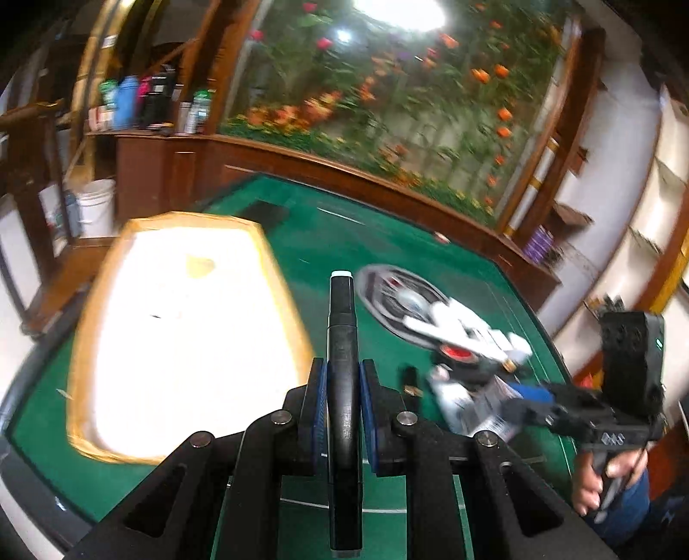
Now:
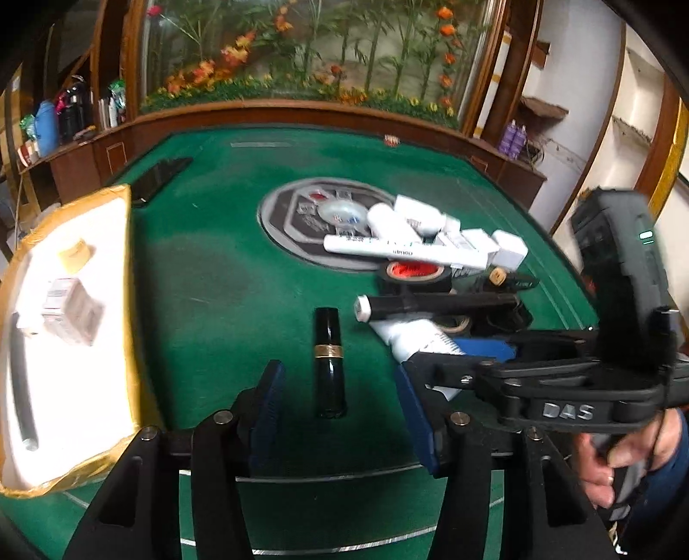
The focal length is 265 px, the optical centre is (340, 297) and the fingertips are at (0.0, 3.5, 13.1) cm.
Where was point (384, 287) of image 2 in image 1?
[436, 360]
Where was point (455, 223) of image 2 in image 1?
[485, 324]
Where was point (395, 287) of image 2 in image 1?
[445, 361]
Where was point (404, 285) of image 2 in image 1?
[453, 362]
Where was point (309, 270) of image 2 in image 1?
[393, 339]
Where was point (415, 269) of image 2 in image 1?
[457, 352]
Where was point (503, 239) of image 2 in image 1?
[515, 340]
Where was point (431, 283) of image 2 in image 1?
[467, 363]
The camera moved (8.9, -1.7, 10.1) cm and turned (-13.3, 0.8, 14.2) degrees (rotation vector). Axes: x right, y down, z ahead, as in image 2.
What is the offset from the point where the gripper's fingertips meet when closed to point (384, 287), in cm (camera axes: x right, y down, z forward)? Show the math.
Same point in image 1: (436, 360)
Lens distortion: too large to triangulate
Depth: about 20.2 cm
Right of the camera = (x - centre x) * depth / focal length = (384 - 340) * 20.2 / 265 = 3.4 cm
Down from the camera = (y - centre y) * depth / focal length = (287 - 297) * 20.2 / 265 = -0.8 cm
From the fingertips = (right, down, depth) - fingertips = (3.4, -0.8, 20.2) - (0.0, 3.5, 13.1) = (3.4, -4.3, 7.1) cm
If I closed now, would that point be between the fingertips? no
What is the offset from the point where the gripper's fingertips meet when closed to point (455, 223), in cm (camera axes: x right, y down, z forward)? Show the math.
Same point in image 1: (485, 324)
Lens distortion: too large to triangulate
Depth: about 26.9 cm
Right of the camera: about 13.0 cm
Down from the camera: about -8.2 cm
From the fingertips = (right, down, depth) - fingertips = (13.0, -8.2, 26.9) - (0.0, 3.5, 13.1) = (13.0, -11.7, 13.8) cm
If I closed now, would that point be between the fingertips? no
